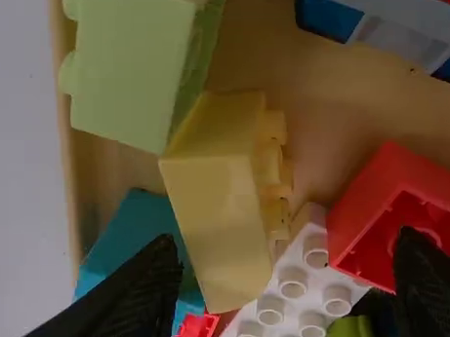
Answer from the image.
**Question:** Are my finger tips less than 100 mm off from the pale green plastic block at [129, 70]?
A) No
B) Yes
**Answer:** B

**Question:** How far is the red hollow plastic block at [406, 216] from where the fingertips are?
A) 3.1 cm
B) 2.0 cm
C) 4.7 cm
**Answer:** A

